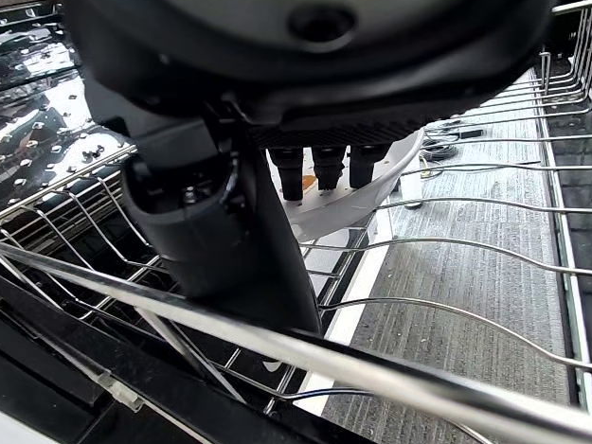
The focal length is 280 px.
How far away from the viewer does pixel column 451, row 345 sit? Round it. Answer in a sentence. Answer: Pixel column 451, row 345 sits about 66 cm away.
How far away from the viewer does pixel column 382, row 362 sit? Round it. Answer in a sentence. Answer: Pixel column 382, row 362 sits about 5 cm away.
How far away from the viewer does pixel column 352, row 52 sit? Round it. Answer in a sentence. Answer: Pixel column 352, row 52 sits about 5 cm away.
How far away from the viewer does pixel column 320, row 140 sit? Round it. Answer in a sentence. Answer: Pixel column 320, row 140 sits about 8 cm away.
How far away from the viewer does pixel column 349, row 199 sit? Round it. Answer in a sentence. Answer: Pixel column 349, row 199 sits about 16 cm away.
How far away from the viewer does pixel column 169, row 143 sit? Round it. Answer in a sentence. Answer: Pixel column 169, row 143 sits about 5 cm away.
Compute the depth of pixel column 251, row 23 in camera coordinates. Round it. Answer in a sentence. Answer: The camera is 5 cm from pixel column 251, row 23.
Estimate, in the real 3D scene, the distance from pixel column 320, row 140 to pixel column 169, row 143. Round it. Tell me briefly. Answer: About 4 cm apart.
